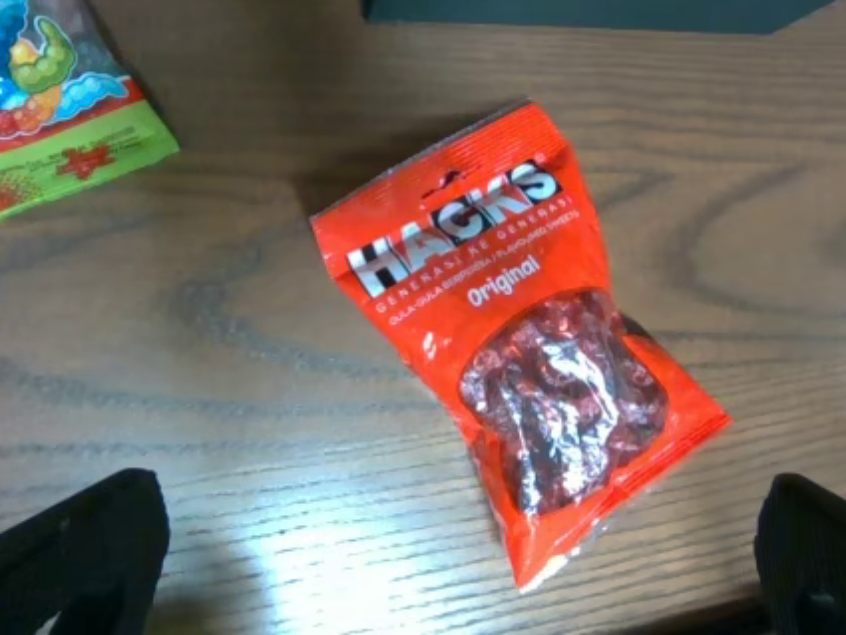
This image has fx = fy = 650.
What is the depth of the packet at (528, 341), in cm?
25.6
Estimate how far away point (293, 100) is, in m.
0.252
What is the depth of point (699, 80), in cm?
30.8
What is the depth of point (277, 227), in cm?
24.8
